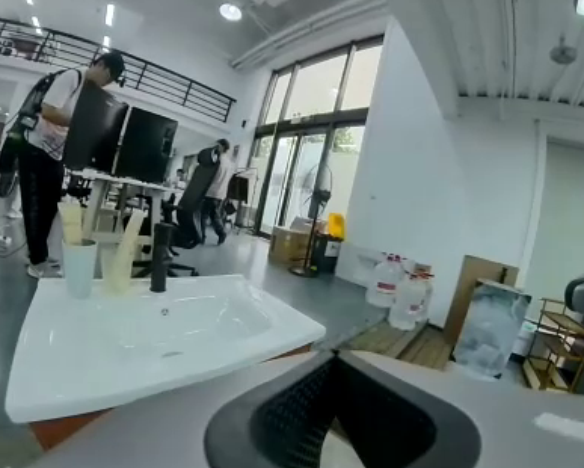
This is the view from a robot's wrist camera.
200 centimetres — is the point at (x=282, y=117) closer than that to the camera?
=> no
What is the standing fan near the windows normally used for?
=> It is used to move air around and keep people cool.
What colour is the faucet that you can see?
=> Black.
Work out how far the point at (x=341, y=228) is from the camera's viewpoint. No need to be exact. Write numbers in words.
=> three hundred nineteen centimetres
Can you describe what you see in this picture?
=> I see a bright, high-ceilinged workspace with a sink in the foreground, two people near desks and monitors, tall windows, and water jugs and boxes by the wall, with part of a black gripper at the bottom.
